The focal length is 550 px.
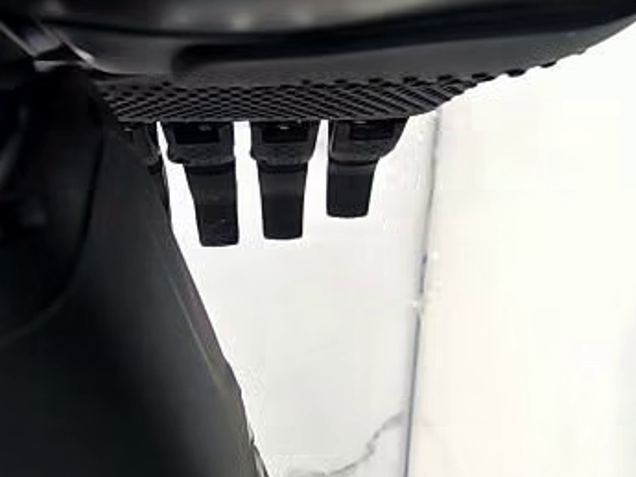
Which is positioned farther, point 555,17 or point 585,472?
point 585,472

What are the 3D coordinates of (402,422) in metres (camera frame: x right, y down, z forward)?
(0.080, 0.178, 0.579)

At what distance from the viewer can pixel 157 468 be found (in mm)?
66

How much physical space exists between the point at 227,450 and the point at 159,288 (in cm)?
2.8

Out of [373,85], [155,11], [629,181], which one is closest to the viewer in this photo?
[155,11]

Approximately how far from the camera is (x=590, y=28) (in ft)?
0.209

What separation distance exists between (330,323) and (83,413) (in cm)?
51.8

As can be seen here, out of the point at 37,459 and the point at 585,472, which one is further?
the point at 585,472

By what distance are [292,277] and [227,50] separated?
0.510 meters

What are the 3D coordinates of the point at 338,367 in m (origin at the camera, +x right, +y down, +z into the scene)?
(0.017, 0.125, 0.568)

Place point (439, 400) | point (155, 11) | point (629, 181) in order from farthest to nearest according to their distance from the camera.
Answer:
point (439, 400), point (629, 181), point (155, 11)

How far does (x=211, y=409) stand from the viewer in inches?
2.95

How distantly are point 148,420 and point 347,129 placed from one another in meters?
0.101

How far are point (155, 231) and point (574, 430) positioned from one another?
0.341m

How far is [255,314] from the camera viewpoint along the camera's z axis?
55.3 centimetres

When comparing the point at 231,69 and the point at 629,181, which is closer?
the point at 231,69

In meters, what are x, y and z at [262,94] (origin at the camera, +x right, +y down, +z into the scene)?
(-0.008, -0.021, 0.079)

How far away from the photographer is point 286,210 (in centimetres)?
19.0

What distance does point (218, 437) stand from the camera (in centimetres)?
7.6

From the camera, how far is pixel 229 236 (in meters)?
0.185

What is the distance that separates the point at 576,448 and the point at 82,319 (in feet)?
1.156

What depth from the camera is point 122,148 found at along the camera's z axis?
6.2cm

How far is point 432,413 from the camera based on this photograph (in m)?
0.580
